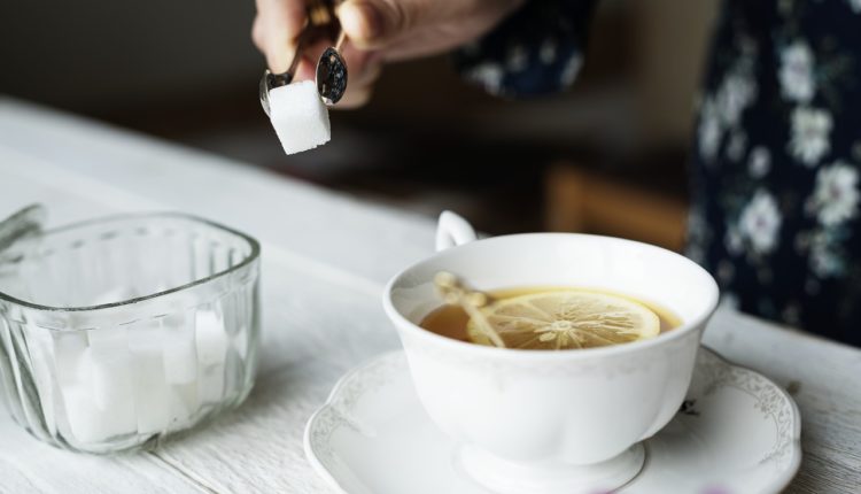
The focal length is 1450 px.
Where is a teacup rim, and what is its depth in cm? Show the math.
Pixel: (536, 352)
Endpoints: (385, 310), (715, 308)
Span in pixels = √((715 − 385)² + (310 − 308)²) = 330 px
Actual span ≈ 8.8 cm
Depth = focal length × actual span / span in pixels = 1450 × 8.8 / 330 = 38.7 cm
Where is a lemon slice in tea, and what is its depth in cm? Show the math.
Pixel: (565, 319)
Endpoints: (466, 326), (659, 319)
Span in pixels = √((659 − 466)² + (326 − 319)²) = 193 px
Actual span ≈ 5.7 cm
Depth = focal length × actual span / span in pixels = 1450 × 5.7 / 193 = 42.8 cm
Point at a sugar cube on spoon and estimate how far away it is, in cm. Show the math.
Pixel: (299, 116)
Endpoints: (287, 84), (310, 148)
Span in pixels = √((310 − 287)² + (148 − 84)²) = 68 px
Actual span ≈ 2.1 cm
Depth = focal length × actual span / span in pixels = 1450 × 2.1 / 68 = 44.8 cm
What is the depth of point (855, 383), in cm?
47.3
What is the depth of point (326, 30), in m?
0.60
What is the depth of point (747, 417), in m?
0.43
